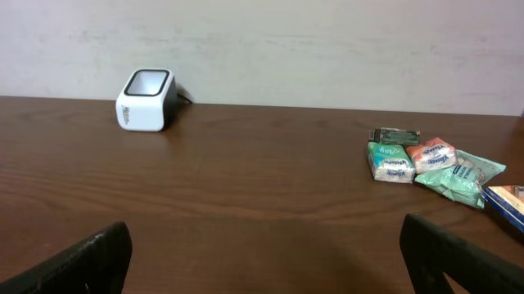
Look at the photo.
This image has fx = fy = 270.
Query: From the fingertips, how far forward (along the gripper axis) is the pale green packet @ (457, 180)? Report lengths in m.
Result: about 0.227 m
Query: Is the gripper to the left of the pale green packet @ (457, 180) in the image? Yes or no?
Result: yes
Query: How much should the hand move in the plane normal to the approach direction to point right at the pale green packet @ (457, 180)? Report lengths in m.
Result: right: 0.260 m and down: 0.115 m
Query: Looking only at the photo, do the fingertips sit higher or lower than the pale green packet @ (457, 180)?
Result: lower
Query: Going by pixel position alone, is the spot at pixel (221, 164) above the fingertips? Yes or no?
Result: yes
